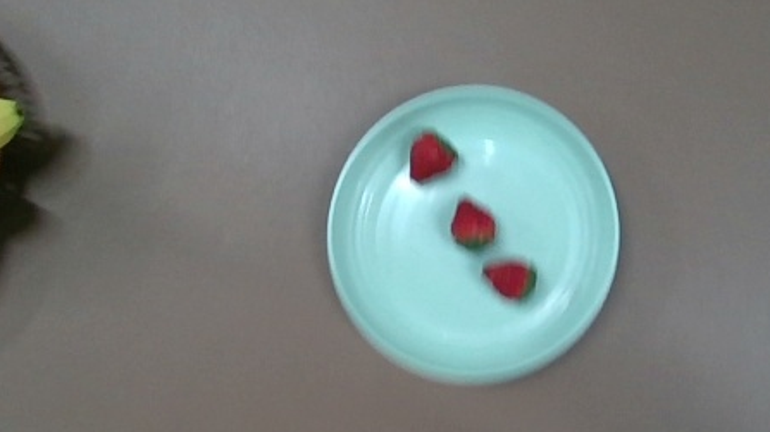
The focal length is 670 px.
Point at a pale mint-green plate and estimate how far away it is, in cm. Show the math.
Location: (416, 291)
Endpoints: (473, 86), (473, 382)
Span in pixels = 382 − 86 = 296 px
Physical span ≈ 20.3 cm
Distance from the camera = focal length × physical span ÷ span in pixels = 670 × 20.3 ÷ 296 = 45.9 cm
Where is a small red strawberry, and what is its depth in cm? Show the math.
Location: (510, 277)
Endpoints: (498, 261), (529, 293)
Span in pixels = √((529 − 498)² + (293 − 261)²) = 45 px
Physical span ≈ 3.0 cm
Distance from the camera = focal length × physical span ÷ span in pixels = 670 × 3.0 ÷ 45 = 44.7 cm
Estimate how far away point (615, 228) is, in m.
0.446
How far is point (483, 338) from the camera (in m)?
0.477
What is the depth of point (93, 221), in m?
0.505
